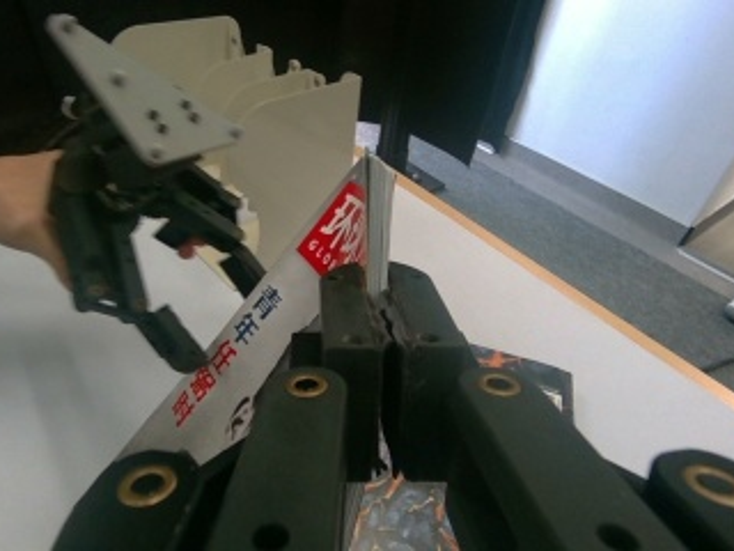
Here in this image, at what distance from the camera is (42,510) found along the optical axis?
288mm

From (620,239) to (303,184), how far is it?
1.595 m

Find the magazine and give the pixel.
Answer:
[301,295]

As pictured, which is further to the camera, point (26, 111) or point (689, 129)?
point (689, 129)

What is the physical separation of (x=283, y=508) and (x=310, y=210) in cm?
41.9

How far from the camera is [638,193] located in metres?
1.779

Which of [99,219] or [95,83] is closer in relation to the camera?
[95,83]

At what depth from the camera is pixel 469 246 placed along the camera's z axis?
537 mm

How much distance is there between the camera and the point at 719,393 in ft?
1.436

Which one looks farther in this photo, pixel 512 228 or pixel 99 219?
pixel 512 228

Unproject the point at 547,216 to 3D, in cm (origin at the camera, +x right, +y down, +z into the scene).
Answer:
(63.2, -20.7, 181.5)

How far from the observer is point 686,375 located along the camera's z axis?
0.447 meters

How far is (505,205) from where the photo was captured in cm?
184.1

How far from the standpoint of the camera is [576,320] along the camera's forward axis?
468 mm

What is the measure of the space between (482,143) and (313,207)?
184.9cm

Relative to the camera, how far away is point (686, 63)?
1.531 metres

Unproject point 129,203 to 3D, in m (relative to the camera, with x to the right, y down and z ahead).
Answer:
(-0.129, -0.039, 0.260)

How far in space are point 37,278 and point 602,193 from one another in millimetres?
1849
